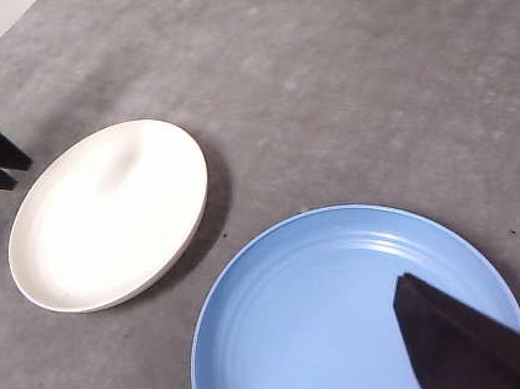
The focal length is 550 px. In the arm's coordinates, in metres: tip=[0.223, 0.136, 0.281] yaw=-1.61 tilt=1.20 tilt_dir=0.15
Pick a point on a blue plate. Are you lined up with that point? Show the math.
Blue plate: pixel (302, 371)
Spot straight below the gripper: below the picture
Offset right in the picture ≈ -0.040 m
Offset up in the picture ≈ 0.091 m
Picture right, in the arm's axes = (cos(yaw), sin(yaw)) = (cos(-1.61), sin(-1.61)) = (-0.039, -0.999)
Picture up, in the arm's axes = (-sin(yaw), cos(yaw)) = (0.999, -0.039)
Move = offset right × picture right + offset up × picture up = -0.040 × (-0.039, -0.999) + 0.091 × (0.999, -0.039) = (0.092, 0.036) m
Goal = tip + move = (0.223, 0.136) + (0.092, 0.036) = (0.315, 0.172) m
Length of the move = √(0.092² + 0.036²) = 0.099 m
Lined up (within 0.02 m)? 0.099 ≥ 0.02, so no
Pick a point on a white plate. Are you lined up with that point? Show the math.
White plate: pixel (109, 217)
Spot straight below the gripper: below the picture
Offset right in the picture ≈ -0.194 m
Offset up in the picture ≈ 0.259 m
Picture right, in the arm's axes = (cos(yaw), sin(yaw)) = (cos(-1.61), sin(-1.61)) = (-0.039, -0.999)
Picture up, in the arm's axes = (-sin(yaw), cos(yaw)) = (0.999, -0.039)
Move = offset right × picture right + offset up × picture up = -0.194 × (-0.039, -0.999) + 0.259 × (0.999, -0.039) = (0.266, 0.184) m
Goal = tip + move = (0.223, 0.136) + (0.266, 0.184) = (0.489, 0.320) m
Length of the move = √(0.266² + 0.184²) = 0.323 m
Lined up (within 0.02 m)? 0.323 ≥ 0.02, so no
